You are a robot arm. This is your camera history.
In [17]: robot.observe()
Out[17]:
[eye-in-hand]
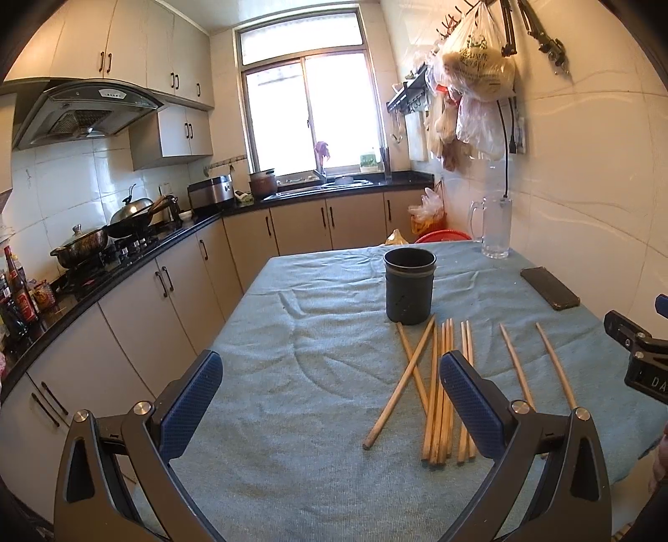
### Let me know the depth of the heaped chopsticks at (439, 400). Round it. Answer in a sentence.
The heaped chopsticks at (439, 400) sit about 24 centimetres away.

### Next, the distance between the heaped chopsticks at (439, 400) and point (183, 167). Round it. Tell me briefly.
roughly 246 centimetres

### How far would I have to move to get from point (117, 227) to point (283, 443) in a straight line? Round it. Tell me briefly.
Approximately 136 centimetres.

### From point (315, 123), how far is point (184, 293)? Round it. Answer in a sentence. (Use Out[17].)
I get 171 centimetres.

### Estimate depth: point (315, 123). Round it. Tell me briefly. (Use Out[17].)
Looks like 191 centimetres.

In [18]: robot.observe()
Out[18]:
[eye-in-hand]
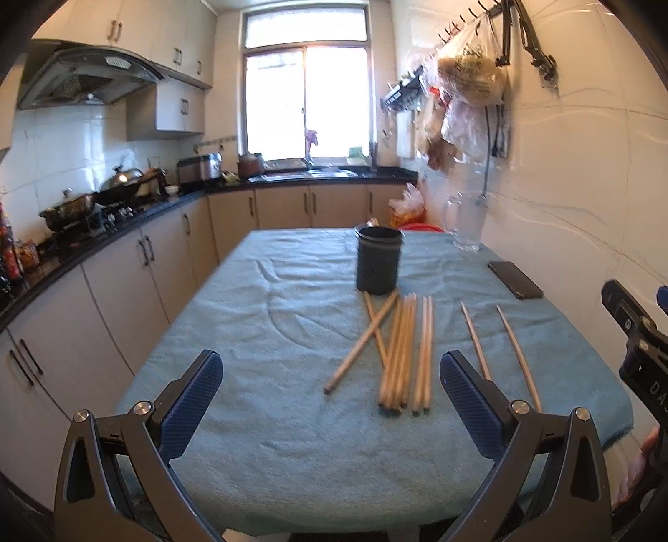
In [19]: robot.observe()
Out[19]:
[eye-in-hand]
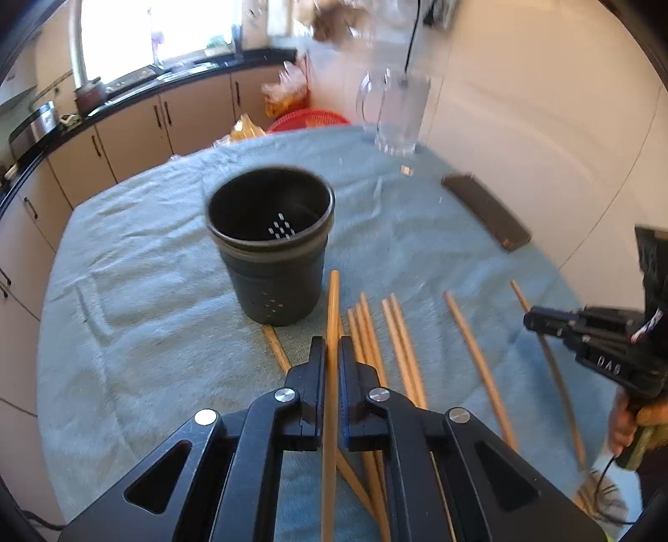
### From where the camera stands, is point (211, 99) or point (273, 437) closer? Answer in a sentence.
I'd say point (273, 437).

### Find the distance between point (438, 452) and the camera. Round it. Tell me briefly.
Maybe 6 centimetres.

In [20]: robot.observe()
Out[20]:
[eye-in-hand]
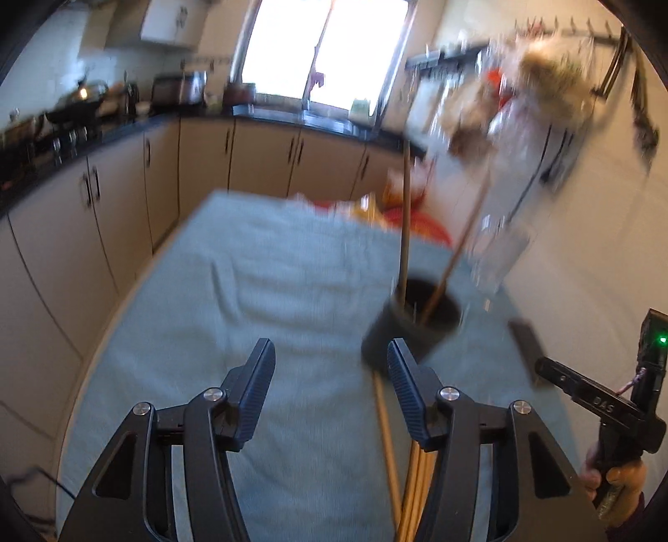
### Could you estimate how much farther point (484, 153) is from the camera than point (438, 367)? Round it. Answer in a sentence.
Point (484, 153) sits 48 centimetres further back.

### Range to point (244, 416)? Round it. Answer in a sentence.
That's 7 centimetres.

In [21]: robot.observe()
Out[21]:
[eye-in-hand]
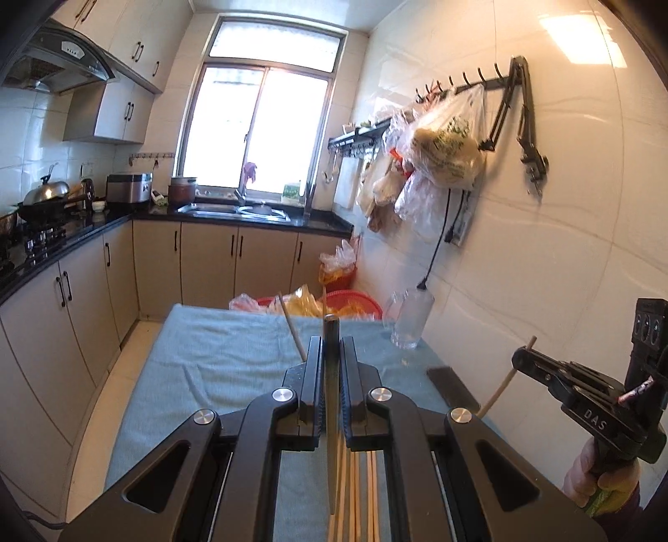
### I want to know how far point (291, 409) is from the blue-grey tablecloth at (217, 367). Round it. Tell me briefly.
Best guess: 45 centimetres.

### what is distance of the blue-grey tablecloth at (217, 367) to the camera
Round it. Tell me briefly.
45 centimetres from the camera.

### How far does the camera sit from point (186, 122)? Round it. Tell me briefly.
Roughly 154 centimetres from the viewpoint.

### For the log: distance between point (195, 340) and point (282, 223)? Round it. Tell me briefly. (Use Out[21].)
115 centimetres or so.

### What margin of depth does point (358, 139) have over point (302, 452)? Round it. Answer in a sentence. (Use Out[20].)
My estimate is 105 centimetres.

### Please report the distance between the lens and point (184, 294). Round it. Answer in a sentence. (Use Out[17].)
Point (184, 294) sits about 116 centimetres away.

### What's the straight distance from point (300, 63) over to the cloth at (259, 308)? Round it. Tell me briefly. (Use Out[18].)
roughly 234 centimetres

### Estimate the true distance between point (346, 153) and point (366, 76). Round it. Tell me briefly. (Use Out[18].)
Roughly 77 centimetres.

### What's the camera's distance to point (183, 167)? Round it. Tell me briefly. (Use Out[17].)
Maybe 187 centimetres.

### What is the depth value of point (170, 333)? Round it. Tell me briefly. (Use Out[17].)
Estimated at 101 centimetres.

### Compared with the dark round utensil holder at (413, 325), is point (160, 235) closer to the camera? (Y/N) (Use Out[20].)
N

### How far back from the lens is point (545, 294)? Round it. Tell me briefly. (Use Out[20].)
50 centimetres, roughly.

